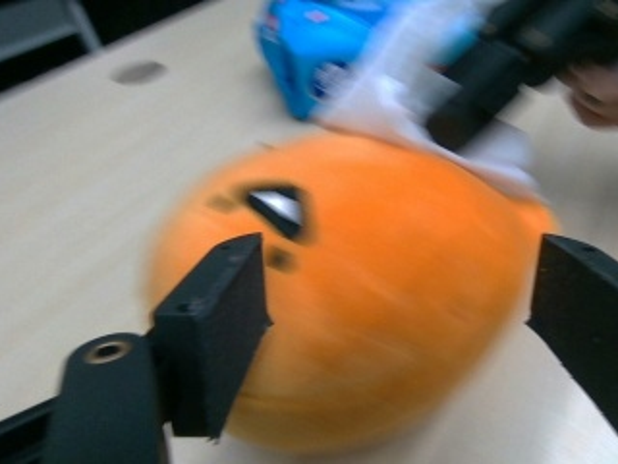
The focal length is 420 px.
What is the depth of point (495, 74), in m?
0.142
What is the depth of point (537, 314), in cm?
9.9
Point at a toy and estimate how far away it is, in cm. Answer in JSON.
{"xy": [369, 290], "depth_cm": 11.7}
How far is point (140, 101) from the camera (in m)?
0.379
